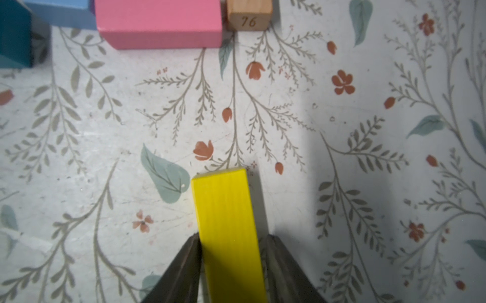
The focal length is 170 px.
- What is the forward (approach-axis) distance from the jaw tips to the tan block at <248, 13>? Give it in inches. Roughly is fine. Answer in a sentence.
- Projected onto the approach axis, the distance from the fingertips to the tan block at <248, 13> comes to 2 inches.
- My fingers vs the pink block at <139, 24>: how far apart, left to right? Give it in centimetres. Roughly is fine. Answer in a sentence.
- Seen from the wrist camera, the pink block at <139, 24> is offset from the fingertips by 5 centimetres to the left.
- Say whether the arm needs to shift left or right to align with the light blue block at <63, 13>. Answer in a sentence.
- Relative to the end effector, the light blue block at <63, 13> falls on the left.
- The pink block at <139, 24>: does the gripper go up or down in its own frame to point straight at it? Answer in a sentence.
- In the gripper's frame, pointing straight at the pink block at <139, 24> requires the gripper to move up.
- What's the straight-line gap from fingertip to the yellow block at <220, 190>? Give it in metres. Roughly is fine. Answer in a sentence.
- Measured from the fingertips, the yellow block at <220, 190> is 0.03 metres away.
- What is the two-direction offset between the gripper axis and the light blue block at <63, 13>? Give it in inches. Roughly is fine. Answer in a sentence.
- To line the gripper up with the light blue block at <63, 13> in its own frame, it should move 3 inches to the left and 4 inches up.
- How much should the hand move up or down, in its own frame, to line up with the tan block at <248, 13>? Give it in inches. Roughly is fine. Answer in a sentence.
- For the arm to point straight at the tan block at <248, 13>, its up/down shift in the gripper's frame is 4 inches up.
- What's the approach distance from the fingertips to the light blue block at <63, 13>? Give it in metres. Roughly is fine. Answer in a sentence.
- Depth-wise, along the approach, the light blue block at <63, 13> lies in front of the fingers by 0.04 metres.
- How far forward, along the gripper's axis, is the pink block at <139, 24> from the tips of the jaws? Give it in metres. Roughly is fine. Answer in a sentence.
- Measured along the approach axis, the fingertips are short of the pink block at <139, 24> by 0.04 metres.
